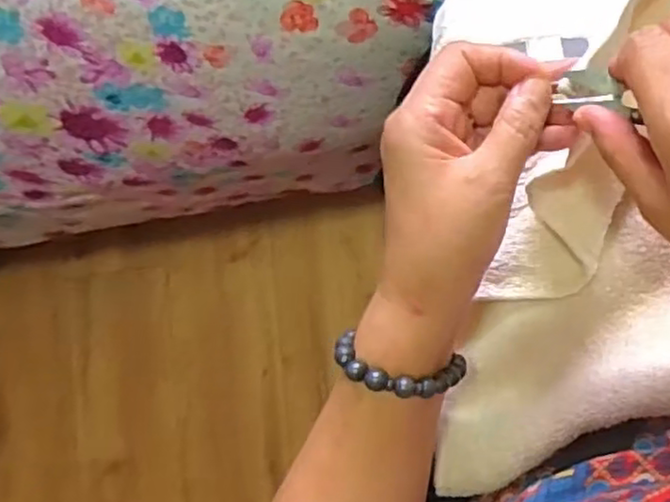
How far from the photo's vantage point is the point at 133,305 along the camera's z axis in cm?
111.4

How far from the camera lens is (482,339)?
390 millimetres

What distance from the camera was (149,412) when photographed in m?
1.09

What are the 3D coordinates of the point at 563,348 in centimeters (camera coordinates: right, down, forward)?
(13.9, 5.9, 38.8)

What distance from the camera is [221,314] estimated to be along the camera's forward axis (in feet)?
3.50

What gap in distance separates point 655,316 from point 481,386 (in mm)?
113

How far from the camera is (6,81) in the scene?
0.62 meters

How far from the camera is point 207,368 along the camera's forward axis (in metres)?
1.07

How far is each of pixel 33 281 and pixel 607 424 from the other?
98.6cm

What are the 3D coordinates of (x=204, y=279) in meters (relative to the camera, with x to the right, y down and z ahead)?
(-0.174, 0.043, 1.071)

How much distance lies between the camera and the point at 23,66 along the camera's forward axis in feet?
1.98

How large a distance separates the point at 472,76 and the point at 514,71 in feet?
0.06

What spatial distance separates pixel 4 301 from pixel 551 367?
0.97 meters

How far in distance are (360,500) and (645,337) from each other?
0.18 metres

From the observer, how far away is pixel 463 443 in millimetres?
386

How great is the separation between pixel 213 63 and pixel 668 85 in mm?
416

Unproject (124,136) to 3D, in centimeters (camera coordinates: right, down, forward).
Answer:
(-17.0, -9.9, 65.0)

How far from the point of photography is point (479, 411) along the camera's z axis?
1.281ft
